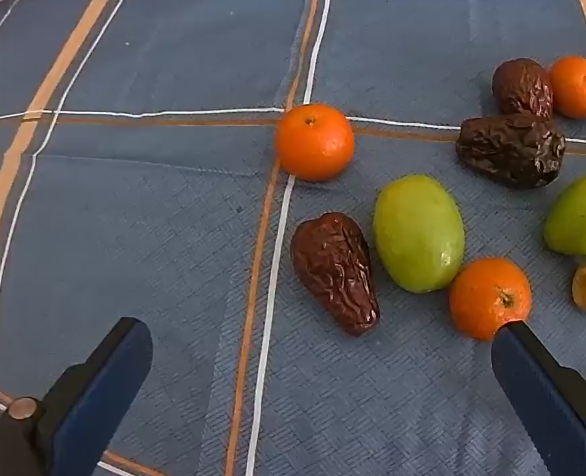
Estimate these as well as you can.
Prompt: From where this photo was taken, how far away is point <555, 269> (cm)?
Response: 16.9 cm

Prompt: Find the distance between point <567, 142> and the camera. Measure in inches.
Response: 7.3 in

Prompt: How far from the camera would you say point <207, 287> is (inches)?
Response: 7.9 in

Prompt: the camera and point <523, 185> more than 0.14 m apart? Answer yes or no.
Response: yes

